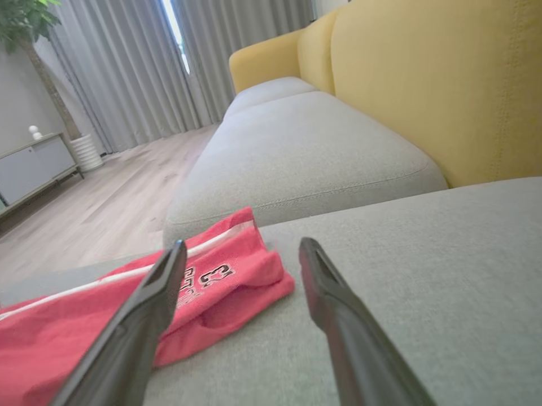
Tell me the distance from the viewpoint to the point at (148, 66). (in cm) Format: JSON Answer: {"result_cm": 326.6}
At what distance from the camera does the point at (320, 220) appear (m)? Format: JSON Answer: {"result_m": 0.363}
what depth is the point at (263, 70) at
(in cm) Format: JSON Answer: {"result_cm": 253.7}
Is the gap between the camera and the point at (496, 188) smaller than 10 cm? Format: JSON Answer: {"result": false}
